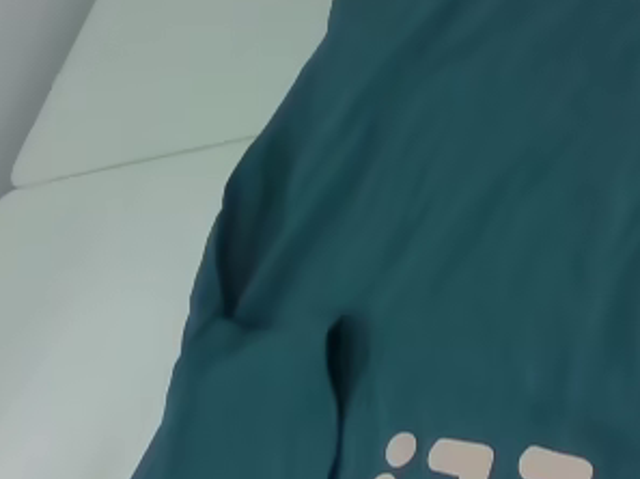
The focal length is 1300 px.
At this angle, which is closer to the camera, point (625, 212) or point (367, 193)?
point (625, 212)

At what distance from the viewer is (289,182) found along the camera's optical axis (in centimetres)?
62.2

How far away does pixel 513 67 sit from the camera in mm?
553

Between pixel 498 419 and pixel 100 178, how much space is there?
425 mm

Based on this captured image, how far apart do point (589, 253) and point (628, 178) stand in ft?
0.10

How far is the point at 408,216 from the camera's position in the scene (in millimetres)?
548

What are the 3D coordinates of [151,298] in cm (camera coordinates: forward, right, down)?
(68.2, -8.8, 3.1)

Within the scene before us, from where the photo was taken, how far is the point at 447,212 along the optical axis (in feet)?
1.75

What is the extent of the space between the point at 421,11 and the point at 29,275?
32.9cm

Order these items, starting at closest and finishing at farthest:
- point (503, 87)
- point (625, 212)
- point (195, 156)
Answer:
point (625, 212) → point (503, 87) → point (195, 156)

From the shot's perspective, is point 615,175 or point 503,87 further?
point 503,87

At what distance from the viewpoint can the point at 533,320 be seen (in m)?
0.47

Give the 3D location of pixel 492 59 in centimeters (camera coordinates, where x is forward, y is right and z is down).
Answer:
(56.7, 7.4, -7.7)

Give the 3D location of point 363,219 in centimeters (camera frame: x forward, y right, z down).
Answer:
(57.1, 1.9, -0.9)

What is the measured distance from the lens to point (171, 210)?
71.9 centimetres

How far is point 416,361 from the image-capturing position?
1.636 ft

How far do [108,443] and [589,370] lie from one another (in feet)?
0.92

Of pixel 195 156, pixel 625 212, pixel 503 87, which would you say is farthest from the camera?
pixel 195 156

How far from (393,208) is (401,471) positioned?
12.9 cm

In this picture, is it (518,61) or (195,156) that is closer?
(518,61)

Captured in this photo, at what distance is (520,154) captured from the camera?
1.706 ft

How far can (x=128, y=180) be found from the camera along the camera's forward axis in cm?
78.1

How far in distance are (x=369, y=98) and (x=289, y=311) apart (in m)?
0.11
